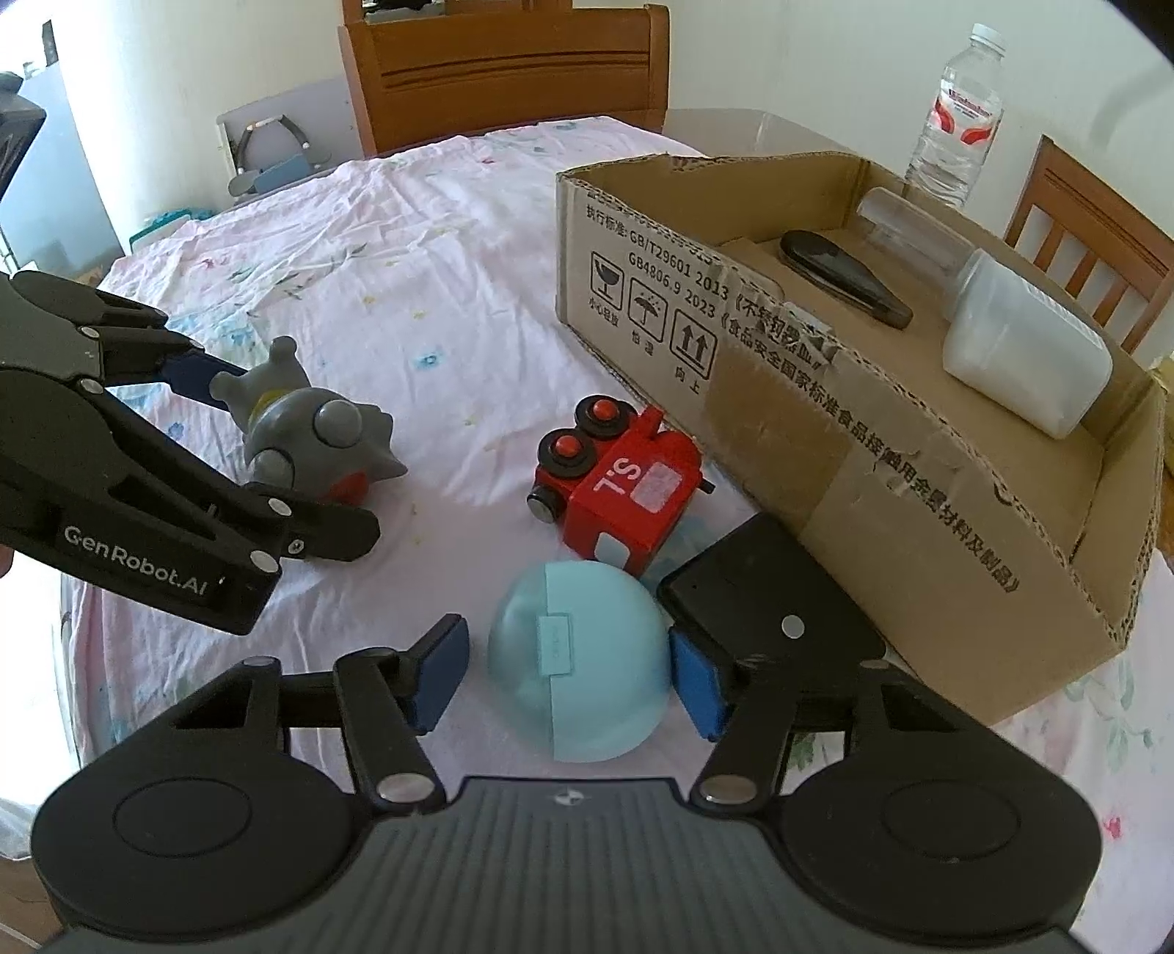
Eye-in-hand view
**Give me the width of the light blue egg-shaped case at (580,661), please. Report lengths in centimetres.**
4.2cm

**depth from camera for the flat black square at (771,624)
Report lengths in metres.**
0.159m

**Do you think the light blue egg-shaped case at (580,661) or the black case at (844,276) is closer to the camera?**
The light blue egg-shaped case

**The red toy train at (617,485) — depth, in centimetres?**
16.4cm

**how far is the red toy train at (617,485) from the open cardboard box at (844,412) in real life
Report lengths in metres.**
0.070m

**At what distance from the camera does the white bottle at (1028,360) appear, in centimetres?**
18.8cm

